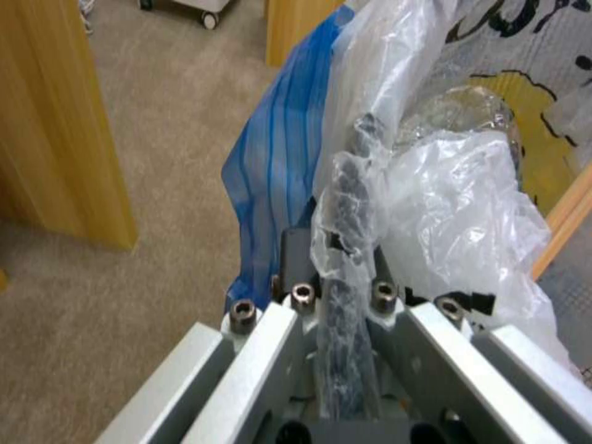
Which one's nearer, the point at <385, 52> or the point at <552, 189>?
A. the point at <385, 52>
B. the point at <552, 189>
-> A. the point at <385, 52>
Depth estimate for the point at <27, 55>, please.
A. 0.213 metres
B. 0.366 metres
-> B. 0.366 metres
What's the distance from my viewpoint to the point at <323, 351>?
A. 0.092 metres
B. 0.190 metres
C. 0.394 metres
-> A. 0.092 metres
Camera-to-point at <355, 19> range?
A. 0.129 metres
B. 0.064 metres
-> A. 0.129 metres
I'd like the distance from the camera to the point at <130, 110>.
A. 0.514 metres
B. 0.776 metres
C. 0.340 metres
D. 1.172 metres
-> B. 0.776 metres
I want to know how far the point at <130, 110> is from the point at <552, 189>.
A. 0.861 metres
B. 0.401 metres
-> A. 0.861 metres
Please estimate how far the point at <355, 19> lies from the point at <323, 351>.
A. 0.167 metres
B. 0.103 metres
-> B. 0.103 metres
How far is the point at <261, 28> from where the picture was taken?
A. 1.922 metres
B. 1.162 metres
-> B. 1.162 metres
